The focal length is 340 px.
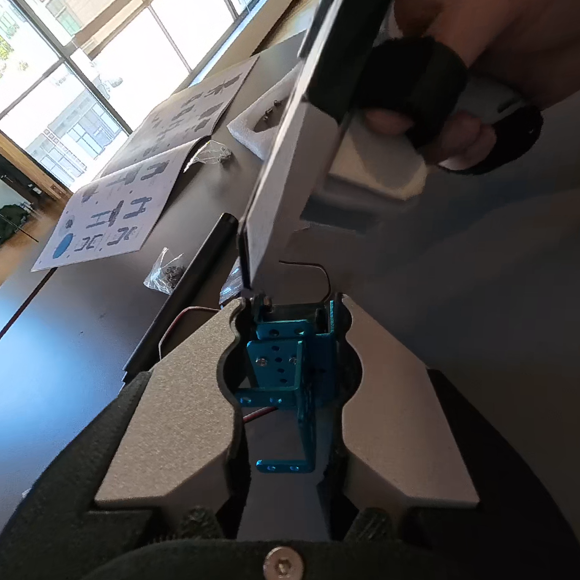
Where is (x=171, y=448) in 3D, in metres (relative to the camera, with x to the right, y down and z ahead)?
(-0.025, 0.034, 0.069)

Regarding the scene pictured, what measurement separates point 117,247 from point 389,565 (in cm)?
44.8

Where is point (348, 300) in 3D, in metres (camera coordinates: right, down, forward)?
(0.022, 0.005, 0.127)

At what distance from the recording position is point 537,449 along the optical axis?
0.11 m

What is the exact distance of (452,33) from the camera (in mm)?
123

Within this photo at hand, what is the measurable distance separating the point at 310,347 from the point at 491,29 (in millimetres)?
125

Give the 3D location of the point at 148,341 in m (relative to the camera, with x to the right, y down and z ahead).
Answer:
(-0.103, 0.040, 0.247)

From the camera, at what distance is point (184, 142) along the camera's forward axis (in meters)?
0.52

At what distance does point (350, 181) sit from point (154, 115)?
2.457 ft

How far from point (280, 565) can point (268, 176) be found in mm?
115

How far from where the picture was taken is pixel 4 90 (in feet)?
9.94

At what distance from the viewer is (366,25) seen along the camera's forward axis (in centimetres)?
11.3

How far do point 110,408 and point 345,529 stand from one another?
10.4 cm

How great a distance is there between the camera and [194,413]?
0.08 meters

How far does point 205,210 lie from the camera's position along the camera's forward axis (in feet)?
1.19

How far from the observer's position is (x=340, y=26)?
4.41 inches

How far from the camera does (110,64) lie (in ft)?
12.16
